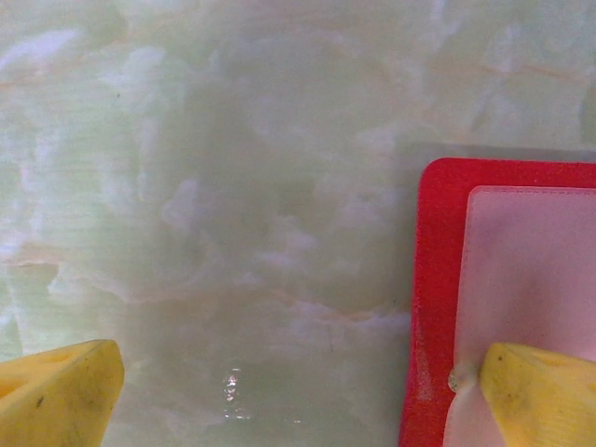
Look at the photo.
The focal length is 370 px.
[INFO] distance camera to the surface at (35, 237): 0.105 meters.
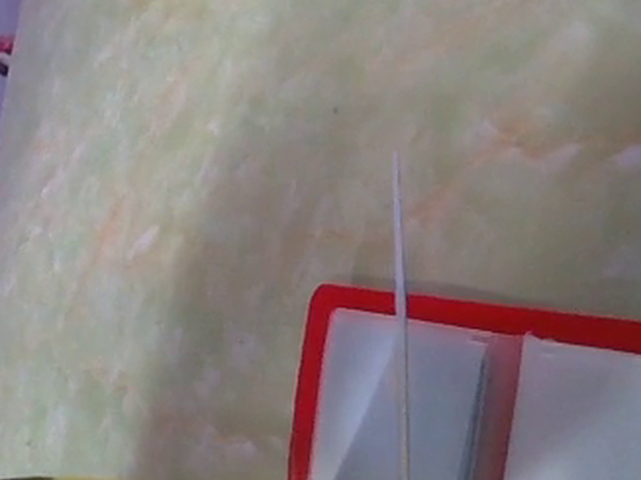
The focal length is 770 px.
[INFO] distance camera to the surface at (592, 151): 0.154 meters.
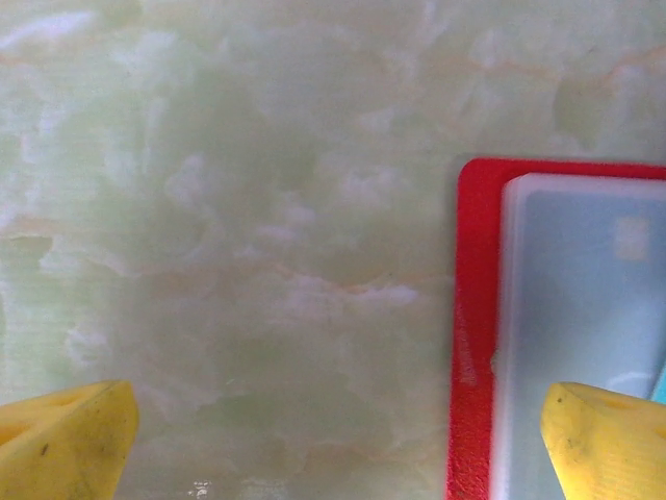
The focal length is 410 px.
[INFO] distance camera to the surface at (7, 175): 0.116 meters.
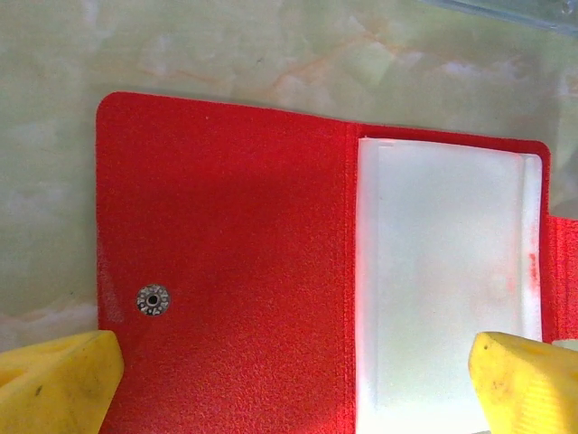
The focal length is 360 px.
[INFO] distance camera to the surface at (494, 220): 0.134 meters.
